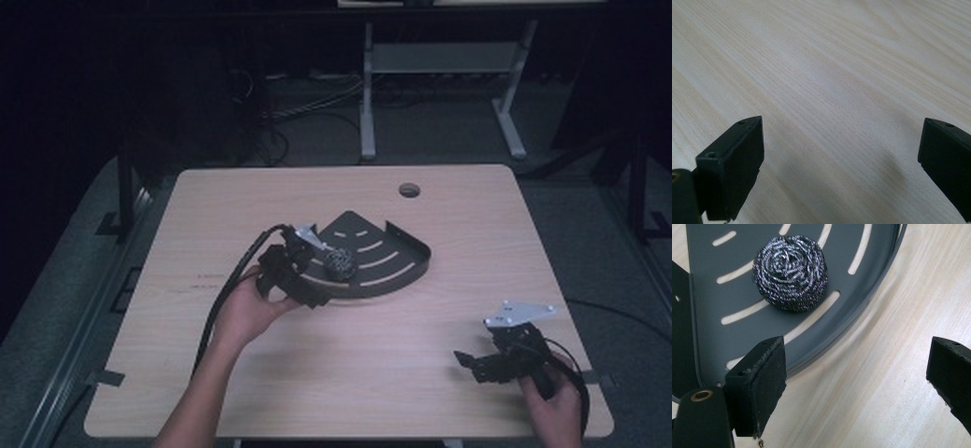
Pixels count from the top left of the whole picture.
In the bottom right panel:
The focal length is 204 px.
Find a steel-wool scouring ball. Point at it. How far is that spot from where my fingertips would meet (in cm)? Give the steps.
Where the fingertips would meet: pixel (856, 349), depth ≈ 11.4 cm
Steel-wool scouring ball: pixel (792, 273), depth ≈ 14.8 cm
Ahead = object depth - fingertip depth = 14.8 - 11.4 = 3.4 cm
Right of the fingertips ≈ -4.4 cm
Down from the fingertips ≈ -5.4 cm
Distance = √(ahead² + right² + down²) = √(3.4² + (-4.4)² + (-5.4)²) = 7.8 cm
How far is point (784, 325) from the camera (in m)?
0.18
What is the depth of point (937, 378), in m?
0.09
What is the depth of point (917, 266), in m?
0.20
